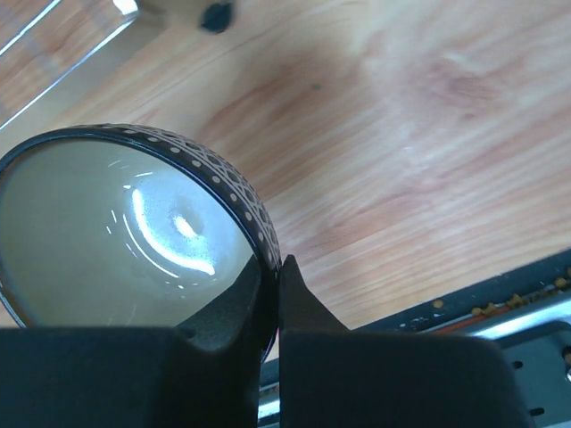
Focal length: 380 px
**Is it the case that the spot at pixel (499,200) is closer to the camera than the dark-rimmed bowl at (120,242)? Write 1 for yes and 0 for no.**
0

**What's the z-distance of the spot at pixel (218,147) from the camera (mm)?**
Estimated at 234 mm.

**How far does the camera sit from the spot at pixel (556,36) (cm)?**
It's about 18.8 cm away.

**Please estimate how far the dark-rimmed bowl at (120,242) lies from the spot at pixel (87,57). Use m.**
The distance is about 0.131 m.

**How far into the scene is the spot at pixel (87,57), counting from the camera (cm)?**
I'd estimate 22.8 cm.

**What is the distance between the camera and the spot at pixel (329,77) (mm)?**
About 211 mm.

